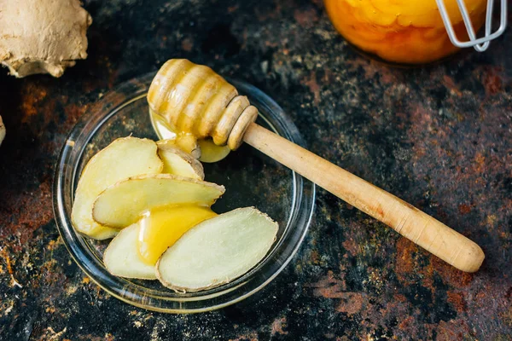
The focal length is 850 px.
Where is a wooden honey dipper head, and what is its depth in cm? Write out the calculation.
Location: (200, 102)
Endpoints: (154, 77), (247, 129)
Size in the image = √((247 - 154)² + (129 - 77)²) = 107 px
True size ≈ 4.5 cm
Depth = focal length × true size / size in the image = 850 × 4.5 / 107 = 35.7 cm
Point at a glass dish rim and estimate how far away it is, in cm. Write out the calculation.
Location: (149, 295)
Endpoints: (55, 172), (298, 249)
Size in the image = √((298 - 55)² + (249 - 172)²) = 255 px
True size ≈ 11.0 cm
Depth = focal length × true size / size in the image = 850 × 11.0 / 255 = 36.7 cm
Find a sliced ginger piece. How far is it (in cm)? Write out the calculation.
Location: (150, 198)
Endpoints: (92, 210), (222, 186)
Size in the image = √((222 - 92)² + (210 - 186)²) = 132 px
True size ≈ 5.4 cm
Depth = focal length × true size / size in the image = 850 × 5.4 / 132 = 34.8 cm
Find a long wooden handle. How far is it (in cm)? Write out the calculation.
Location: (371, 200)
Endpoints: (247, 130), (480, 263)
Size in the image = √((480 - 247)² + (263 - 130)²) = 268 px
True size ≈ 11.1 cm
Depth = focal length × true size / size in the image = 850 × 11.1 / 268 = 35.2 cm
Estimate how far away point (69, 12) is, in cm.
37.5
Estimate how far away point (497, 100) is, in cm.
39.7
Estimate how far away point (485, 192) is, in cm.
38.2
